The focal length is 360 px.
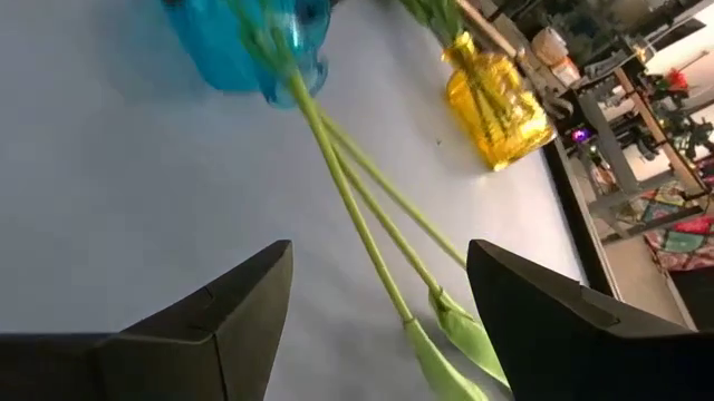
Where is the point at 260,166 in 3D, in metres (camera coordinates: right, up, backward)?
(-0.046, 0.015, -0.178)

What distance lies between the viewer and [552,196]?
1.433 ft

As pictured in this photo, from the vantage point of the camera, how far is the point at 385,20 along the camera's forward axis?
363 millimetres

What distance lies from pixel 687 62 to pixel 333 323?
4.25 meters

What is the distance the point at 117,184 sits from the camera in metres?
0.13

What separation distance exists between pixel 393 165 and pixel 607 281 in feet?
0.94

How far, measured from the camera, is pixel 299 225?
17.6 cm

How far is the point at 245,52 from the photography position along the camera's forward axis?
0.488 feet

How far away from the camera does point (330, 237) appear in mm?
185

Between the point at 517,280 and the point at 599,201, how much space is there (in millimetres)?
3346

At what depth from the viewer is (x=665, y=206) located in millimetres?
2920

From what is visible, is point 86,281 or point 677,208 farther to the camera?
point 677,208

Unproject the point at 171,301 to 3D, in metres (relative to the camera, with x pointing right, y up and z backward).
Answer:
(-0.064, -0.036, -0.126)

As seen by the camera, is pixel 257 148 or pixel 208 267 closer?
pixel 208 267

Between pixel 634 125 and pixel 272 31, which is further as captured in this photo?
pixel 634 125

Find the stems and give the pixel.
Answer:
(357, 212)

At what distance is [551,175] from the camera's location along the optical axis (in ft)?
1.55

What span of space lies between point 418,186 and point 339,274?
106 mm
